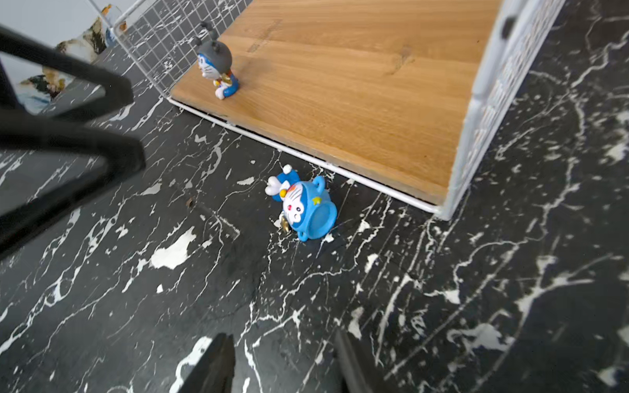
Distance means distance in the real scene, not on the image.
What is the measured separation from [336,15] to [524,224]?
22.0 centimetres

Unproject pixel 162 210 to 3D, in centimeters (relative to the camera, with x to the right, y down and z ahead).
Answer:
(-13.0, 1.2, 21.0)

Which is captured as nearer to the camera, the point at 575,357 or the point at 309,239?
the point at 575,357

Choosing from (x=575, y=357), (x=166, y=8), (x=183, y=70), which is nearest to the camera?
(x=575, y=357)

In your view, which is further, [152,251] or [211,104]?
[211,104]

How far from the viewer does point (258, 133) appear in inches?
8.77

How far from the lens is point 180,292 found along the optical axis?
0.170m

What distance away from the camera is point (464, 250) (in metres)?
0.142

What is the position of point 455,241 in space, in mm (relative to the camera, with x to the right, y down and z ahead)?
(72, 22, 145)

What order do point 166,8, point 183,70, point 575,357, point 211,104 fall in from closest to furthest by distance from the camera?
1. point 575,357
2. point 211,104
3. point 183,70
4. point 166,8

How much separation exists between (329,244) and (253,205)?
0.211ft

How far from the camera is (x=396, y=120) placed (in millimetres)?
176

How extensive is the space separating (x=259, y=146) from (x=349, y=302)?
0.133m

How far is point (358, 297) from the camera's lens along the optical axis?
14.3 centimetres

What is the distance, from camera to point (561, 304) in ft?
0.407

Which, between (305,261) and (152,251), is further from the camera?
(152,251)

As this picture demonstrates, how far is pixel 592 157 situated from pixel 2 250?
257 mm

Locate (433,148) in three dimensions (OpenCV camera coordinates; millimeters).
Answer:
(67, -25, 159)

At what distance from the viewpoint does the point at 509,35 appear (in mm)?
68

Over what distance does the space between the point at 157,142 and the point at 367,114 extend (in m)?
0.214

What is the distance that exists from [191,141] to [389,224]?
7.69 inches

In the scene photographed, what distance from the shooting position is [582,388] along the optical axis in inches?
4.36

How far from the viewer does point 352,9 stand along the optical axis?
0.248m
